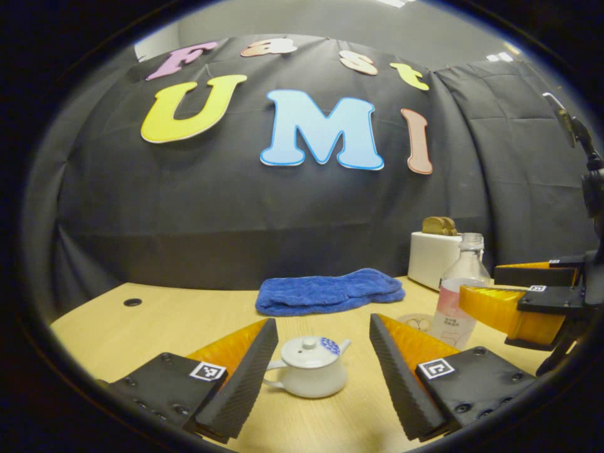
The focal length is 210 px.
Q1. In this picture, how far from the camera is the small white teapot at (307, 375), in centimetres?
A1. 14.8 centimetres.

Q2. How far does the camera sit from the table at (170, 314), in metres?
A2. The depth is 0.343 metres.

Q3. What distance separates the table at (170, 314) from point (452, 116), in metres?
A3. That's roughly 1.319 metres.

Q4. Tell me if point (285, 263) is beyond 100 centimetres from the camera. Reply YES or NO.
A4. NO.

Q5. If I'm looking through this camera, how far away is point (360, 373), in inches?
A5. Depth: 7.6 inches.

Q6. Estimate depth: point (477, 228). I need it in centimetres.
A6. About 58.8 centimetres.

